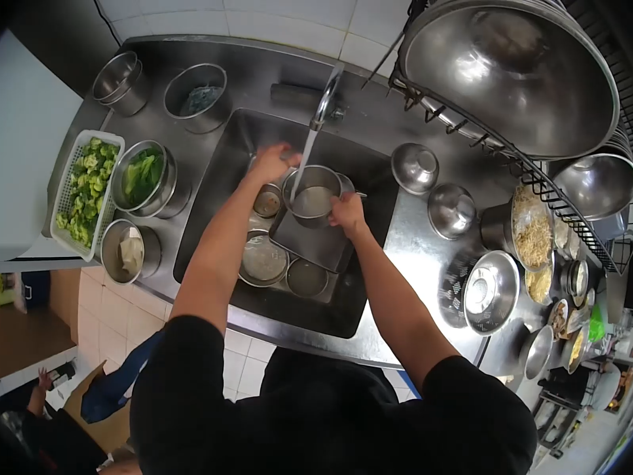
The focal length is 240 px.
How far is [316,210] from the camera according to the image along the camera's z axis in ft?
2.400

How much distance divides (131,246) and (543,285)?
4.244 ft

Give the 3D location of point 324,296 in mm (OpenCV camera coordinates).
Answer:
(30, 224, 911)

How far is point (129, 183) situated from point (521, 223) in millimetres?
981

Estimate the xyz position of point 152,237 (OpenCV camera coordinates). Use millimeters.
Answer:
(-433, 3, 537)

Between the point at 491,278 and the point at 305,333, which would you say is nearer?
the point at 305,333

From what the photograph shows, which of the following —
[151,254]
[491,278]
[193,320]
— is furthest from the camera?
[491,278]

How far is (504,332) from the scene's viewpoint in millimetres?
640

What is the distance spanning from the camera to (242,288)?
0.768m

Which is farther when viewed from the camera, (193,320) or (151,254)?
(151,254)

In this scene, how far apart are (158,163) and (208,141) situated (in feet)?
0.577

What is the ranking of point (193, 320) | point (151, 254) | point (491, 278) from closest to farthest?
point (193, 320), point (151, 254), point (491, 278)

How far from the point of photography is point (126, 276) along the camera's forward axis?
0.515 metres

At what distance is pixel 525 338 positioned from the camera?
628mm

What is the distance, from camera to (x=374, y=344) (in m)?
0.610

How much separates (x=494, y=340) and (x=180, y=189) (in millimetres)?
1107

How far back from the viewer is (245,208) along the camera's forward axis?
448 mm

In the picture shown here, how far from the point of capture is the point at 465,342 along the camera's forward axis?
62.8 centimetres

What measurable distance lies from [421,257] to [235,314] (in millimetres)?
703

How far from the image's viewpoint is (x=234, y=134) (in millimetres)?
645

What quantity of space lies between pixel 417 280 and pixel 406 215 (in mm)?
285

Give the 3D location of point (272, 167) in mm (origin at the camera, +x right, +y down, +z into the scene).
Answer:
(-100, -156, 526)
